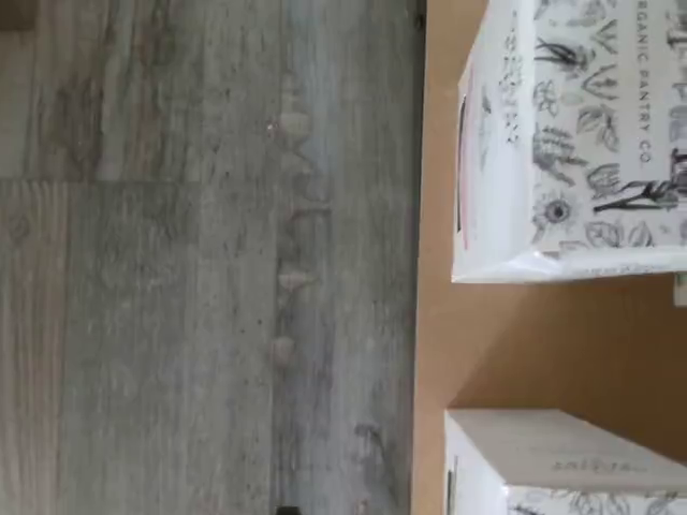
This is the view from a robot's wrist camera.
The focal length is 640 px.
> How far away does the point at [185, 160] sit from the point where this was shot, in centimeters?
45.4 cm
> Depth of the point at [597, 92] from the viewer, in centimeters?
19.6 cm
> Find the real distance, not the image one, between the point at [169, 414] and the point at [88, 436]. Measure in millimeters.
55 mm
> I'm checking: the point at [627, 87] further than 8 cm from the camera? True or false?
True
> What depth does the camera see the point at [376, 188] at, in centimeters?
45.4 cm
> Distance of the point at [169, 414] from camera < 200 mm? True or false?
False
